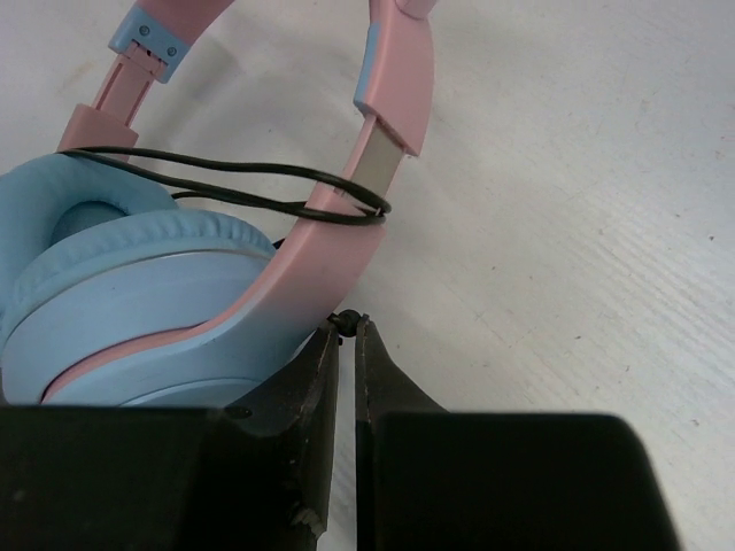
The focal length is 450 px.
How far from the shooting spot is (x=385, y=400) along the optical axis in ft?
0.271

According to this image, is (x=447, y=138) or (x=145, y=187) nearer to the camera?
(x=145, y=187)

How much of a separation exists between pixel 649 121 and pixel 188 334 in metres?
0.195

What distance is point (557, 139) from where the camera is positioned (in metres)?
0.193

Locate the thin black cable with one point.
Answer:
(231, 168)

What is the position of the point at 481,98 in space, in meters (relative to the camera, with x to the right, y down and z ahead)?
(0.053, -0.085, 0.207)

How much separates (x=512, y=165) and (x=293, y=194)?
101 millimetres

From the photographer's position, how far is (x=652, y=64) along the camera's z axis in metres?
0.192

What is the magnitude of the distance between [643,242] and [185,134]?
8.95 inches

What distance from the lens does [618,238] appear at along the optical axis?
0.174 meters

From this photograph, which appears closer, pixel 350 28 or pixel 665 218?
pixel 665 218

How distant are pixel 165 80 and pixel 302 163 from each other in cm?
7.8

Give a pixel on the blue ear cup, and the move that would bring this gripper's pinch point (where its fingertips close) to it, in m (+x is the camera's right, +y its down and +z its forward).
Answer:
[125, 287], offset (-0.053, -0.015, -0.039)

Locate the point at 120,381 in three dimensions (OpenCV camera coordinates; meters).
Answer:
(-0.056, 0.023, 0.101)

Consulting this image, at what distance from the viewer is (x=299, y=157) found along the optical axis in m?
0.221

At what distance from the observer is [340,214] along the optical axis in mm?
118

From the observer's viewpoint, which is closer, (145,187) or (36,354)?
(36,354)

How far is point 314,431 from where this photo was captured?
0.248 feet

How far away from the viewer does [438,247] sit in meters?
0.191
